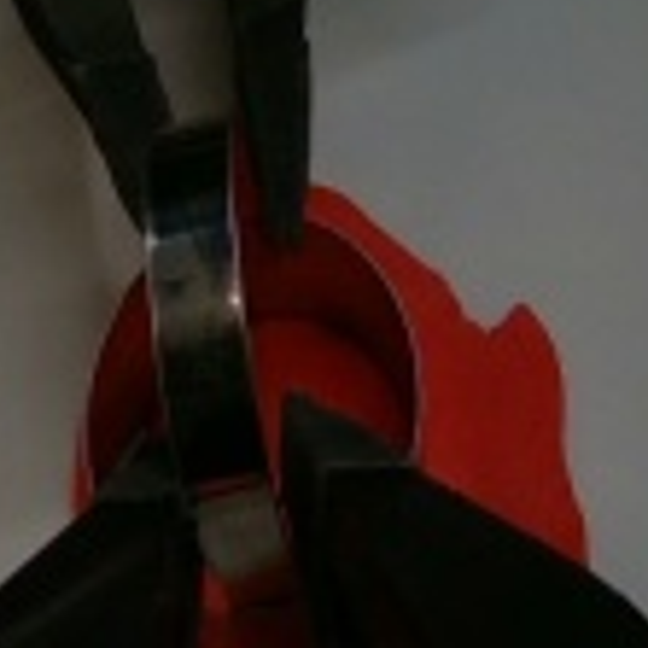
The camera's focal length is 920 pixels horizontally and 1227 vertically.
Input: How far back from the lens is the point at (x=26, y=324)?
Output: Maybe 0.214 metres.
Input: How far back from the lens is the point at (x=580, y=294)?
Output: Maybe 0.199 metres.
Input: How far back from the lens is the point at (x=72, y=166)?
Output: Maybe 0.230 metres.
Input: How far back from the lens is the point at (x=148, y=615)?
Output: Maybe 0.090 metres.
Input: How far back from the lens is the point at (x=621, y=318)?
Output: Maybe 0.197 metres.
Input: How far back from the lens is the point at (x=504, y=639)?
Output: Maybe 0.085 metres.
